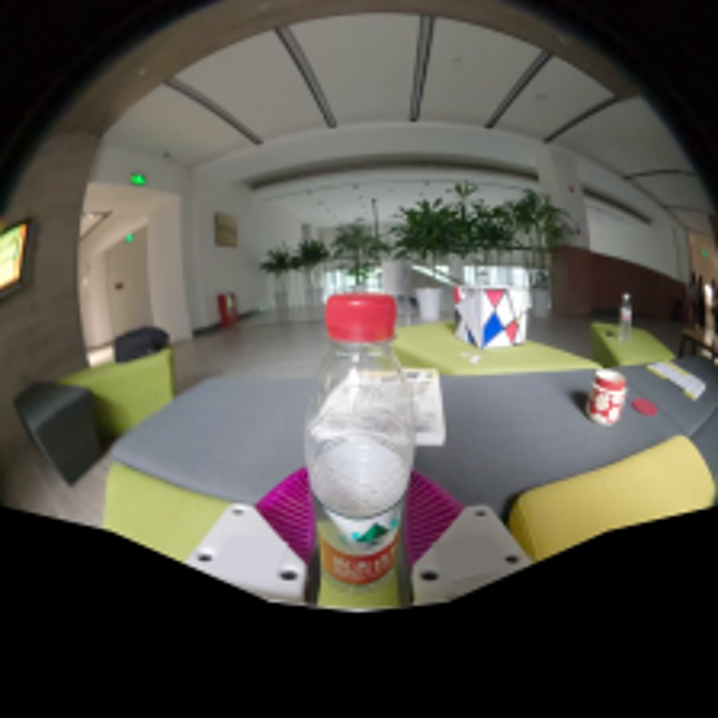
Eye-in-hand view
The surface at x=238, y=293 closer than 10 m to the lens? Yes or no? yes
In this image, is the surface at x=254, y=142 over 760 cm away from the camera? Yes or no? no
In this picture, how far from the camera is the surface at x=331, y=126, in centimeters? around 304.7 cm
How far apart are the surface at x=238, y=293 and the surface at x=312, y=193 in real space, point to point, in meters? around 3.187 m
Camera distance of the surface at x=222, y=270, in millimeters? around 4644 mm
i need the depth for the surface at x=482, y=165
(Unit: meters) around 4.271 m
